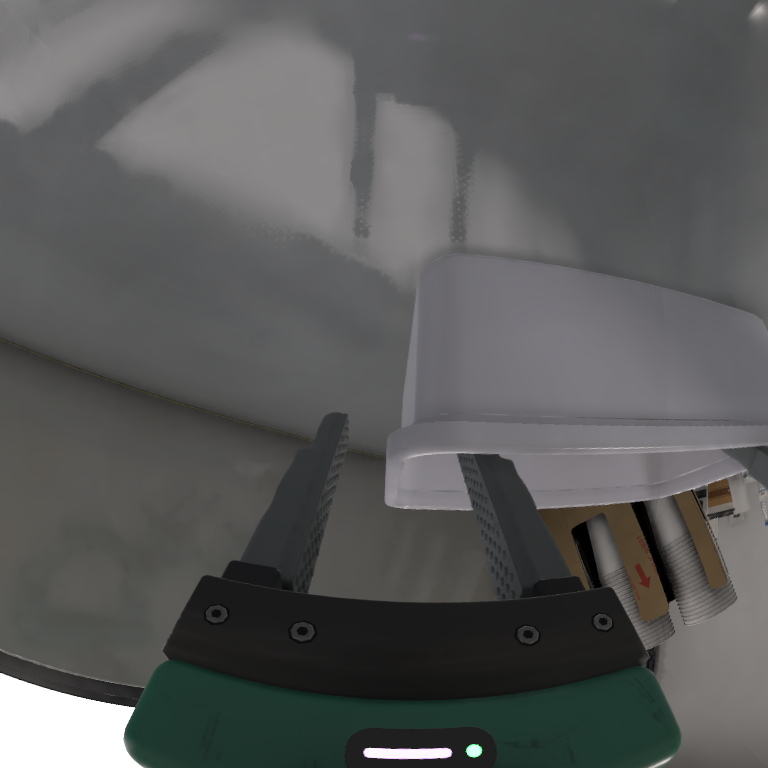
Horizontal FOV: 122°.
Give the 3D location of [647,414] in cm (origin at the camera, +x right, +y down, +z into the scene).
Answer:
(9.8, 1.1, 10.9)

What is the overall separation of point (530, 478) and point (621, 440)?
17.8 cm

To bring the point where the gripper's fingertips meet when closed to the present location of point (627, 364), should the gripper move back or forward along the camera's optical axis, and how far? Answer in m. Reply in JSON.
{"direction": "back", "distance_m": 0.049}

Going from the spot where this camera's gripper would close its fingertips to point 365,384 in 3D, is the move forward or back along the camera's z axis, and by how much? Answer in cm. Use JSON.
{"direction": "forward", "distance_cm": 10.6}

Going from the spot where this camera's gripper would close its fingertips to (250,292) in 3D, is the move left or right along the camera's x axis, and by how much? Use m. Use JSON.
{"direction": "left", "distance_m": 0.079}

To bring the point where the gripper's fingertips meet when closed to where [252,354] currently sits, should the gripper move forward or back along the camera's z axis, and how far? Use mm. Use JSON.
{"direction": "forward", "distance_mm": 72}

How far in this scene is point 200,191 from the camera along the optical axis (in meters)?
0.116

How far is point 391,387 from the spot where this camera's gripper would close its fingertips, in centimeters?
11.0

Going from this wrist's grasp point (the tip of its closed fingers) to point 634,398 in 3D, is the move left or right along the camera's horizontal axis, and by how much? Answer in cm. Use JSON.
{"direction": "right", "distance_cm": 8.4}

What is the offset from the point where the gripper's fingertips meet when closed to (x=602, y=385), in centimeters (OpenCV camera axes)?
(7.0, -2.2, -5.3)

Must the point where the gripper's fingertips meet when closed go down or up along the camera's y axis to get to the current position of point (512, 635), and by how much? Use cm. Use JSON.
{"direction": "down", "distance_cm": 1.9}

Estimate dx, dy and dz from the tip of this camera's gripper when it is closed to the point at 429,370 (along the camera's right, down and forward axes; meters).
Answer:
(0.007, -0.027, -0.044)

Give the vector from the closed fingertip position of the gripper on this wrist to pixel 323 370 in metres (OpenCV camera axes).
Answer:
(-0.052, -0.032, 0.089)

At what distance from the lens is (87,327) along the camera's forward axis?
0.209 meters

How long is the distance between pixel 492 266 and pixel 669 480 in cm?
26.3

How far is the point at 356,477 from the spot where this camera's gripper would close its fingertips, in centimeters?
30.1

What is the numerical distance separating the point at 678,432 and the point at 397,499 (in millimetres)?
191

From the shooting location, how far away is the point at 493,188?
113 millimetres

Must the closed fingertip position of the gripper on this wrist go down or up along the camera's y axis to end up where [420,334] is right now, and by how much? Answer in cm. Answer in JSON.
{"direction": "up", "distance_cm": 4.1}

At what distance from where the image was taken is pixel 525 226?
12.7cm
